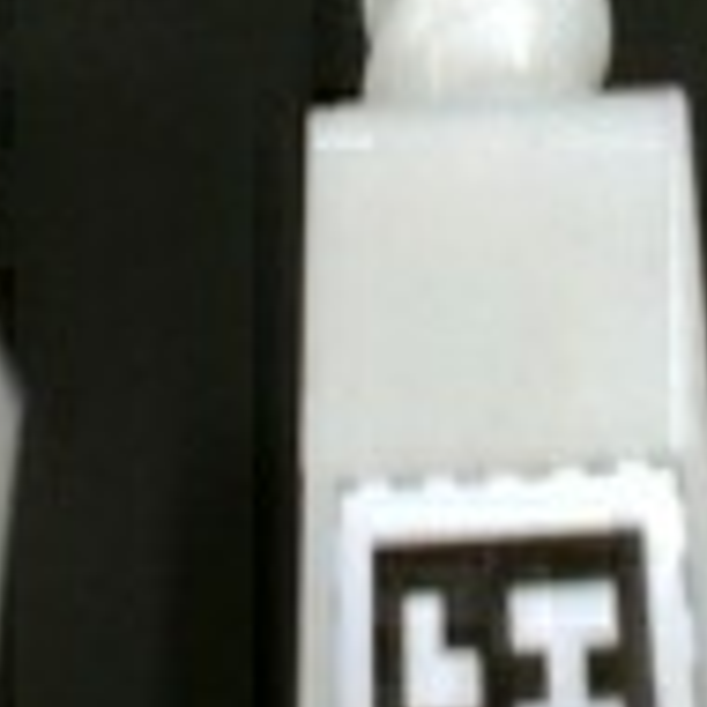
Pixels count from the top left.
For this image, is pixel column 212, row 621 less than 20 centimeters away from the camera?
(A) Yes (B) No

A

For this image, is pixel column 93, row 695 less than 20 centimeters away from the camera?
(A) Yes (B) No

A

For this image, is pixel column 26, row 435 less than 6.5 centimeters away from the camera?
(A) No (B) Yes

A

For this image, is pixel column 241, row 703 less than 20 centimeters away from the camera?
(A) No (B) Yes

B

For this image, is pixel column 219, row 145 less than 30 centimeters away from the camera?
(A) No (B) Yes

B

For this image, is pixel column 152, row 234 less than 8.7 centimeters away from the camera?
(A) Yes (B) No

B

